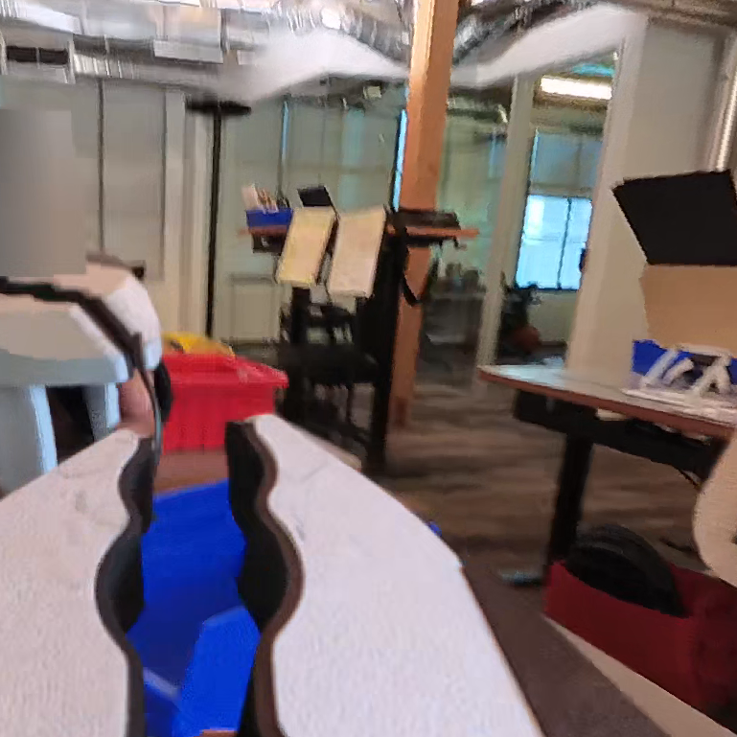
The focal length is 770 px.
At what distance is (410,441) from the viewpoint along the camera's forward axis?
4775 millimetres

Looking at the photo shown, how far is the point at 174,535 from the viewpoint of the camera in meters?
0.669

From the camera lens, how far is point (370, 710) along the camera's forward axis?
0.240ft

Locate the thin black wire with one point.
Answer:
(157, 401)

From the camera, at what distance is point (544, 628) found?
88mm

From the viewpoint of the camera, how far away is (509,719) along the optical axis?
0.075 meters
